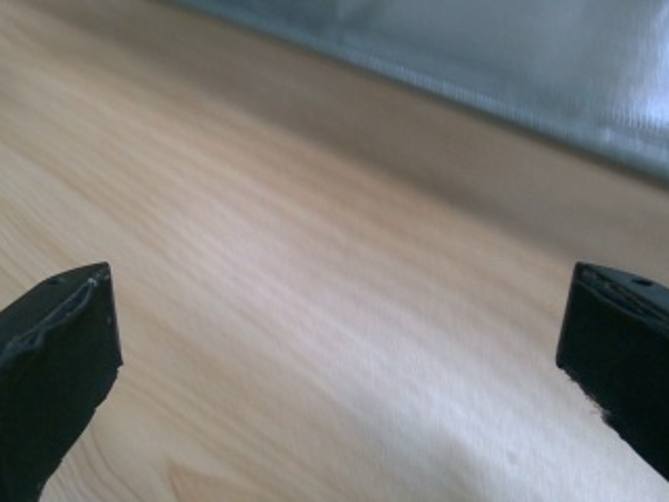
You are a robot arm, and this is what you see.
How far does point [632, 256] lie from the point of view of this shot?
18.1 centimeters.
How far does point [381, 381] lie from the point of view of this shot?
15.9 centimeters.
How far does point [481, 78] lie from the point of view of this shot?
24.0 centimeters.
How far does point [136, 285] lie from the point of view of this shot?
18.5 centimeters.
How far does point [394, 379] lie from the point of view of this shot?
16.0 centimeters.
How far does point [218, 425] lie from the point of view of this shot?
15.3 centimeters.
